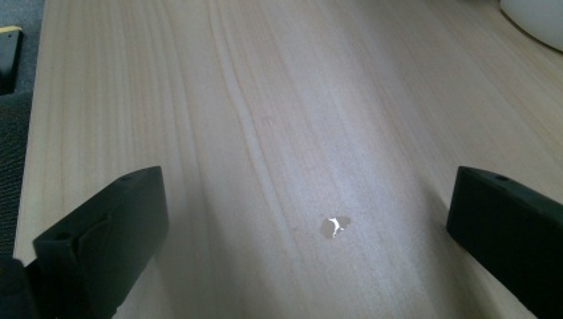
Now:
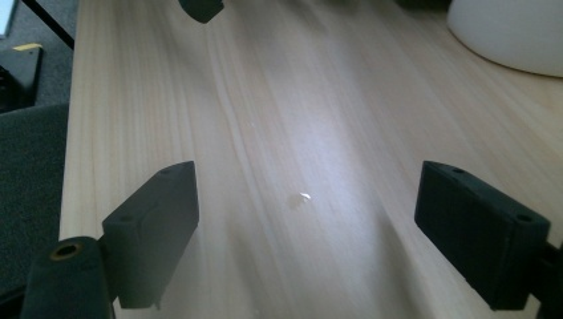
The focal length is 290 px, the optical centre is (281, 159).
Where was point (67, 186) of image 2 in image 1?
[24, 203]
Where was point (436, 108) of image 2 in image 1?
[499, 107]
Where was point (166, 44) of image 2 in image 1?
[160, 20]
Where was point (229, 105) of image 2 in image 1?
[240, 98]
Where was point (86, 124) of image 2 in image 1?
[55, 119]
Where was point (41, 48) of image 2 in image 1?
[21, 31]
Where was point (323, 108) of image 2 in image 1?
[360, 104]
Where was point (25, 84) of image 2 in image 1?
[4, 70]
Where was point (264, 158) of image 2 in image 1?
[289, 169]
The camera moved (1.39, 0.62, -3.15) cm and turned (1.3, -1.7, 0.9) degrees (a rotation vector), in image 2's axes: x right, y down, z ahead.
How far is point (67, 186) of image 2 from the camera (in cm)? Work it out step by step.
Match in image 1: (24, 203)
Lens distortion: small
Corrected for the turn = (24, 203) rotated by (-1.3, 1.7, -0.9) degrees = (39, 212)
Shift in x = 39 - 67 = -28 px
Pixels from centre = 39 - 281 = -242 px
Depth = (focal length * move right - pixels from centre * move ahead) / shift = (290 * 1.39 - (-242) * (-3.15)) / (-28) = (403.1 - 762.3) / (-28) = -359.2 / (-28) = 12.8 cm
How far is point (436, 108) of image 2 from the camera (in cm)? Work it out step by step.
Match in image 1: (499, 107)
Lens distortion: small
Corrected for the turn = (499, 107) rotated by (-1.3, 1.7, -0.9) degrees = (511, 109)
Shift in x = 511 - 436 = 75 px
Pixels from centre = 511 - 281 = 230 px
Depth = (focal length * move right - pixels from centre * move ahead) / shift = (290 * 1.39 - 230 * (-3.15)) / 75 = (403.1 - (-724.5)) / 75 = 1127.6 / 75 = 15.0 cm
